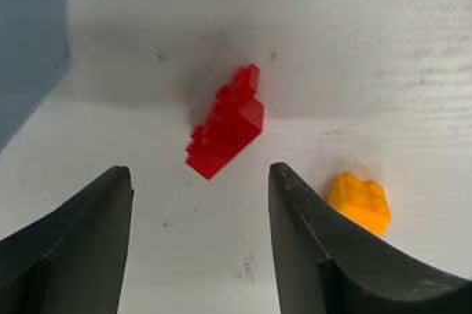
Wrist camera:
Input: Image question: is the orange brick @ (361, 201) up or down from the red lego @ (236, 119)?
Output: down
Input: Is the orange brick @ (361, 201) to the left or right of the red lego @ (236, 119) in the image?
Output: right
